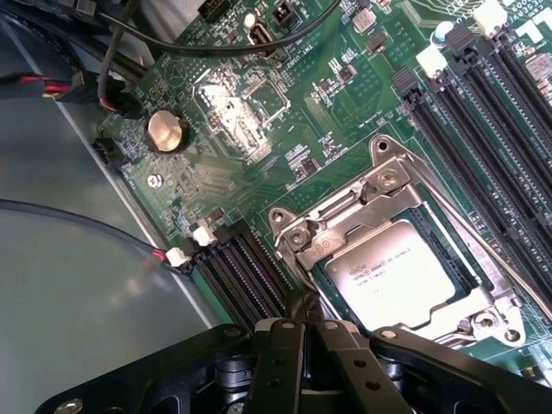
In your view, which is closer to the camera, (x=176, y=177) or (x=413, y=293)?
(x=413, y=293)

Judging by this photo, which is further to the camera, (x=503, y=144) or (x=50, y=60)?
(x=50, y=60)

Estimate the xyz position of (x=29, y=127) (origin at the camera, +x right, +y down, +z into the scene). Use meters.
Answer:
(-0.115, -0.039, 0.157)

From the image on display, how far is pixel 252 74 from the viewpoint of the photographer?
0.495ft

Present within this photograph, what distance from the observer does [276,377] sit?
0.262ft

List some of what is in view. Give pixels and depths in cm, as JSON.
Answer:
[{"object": "cpu", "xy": [392, 272], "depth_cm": 14.1}, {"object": "coin battery", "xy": [166, 130], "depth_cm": 16.5}, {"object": "open metal-framed socket", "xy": [338, 210], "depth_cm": 14.5}, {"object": "green motherboard", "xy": [233, 113], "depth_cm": 15.8}]

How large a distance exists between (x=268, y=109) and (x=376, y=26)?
0.05 metres

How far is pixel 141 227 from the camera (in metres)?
0.18

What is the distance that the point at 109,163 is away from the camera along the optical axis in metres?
0.17

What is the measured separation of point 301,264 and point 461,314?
6.9 centimetres

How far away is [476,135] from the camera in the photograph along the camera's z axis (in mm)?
126

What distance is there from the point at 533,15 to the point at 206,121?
0.13 metres

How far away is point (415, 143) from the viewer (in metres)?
0.14

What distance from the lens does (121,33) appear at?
14.1 cm

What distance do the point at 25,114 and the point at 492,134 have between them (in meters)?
0.20

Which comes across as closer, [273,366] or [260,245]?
[273,366]

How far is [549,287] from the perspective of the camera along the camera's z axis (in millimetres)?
127

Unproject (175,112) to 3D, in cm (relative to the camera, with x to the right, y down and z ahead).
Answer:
(-4.8, -4.7, 16.3)
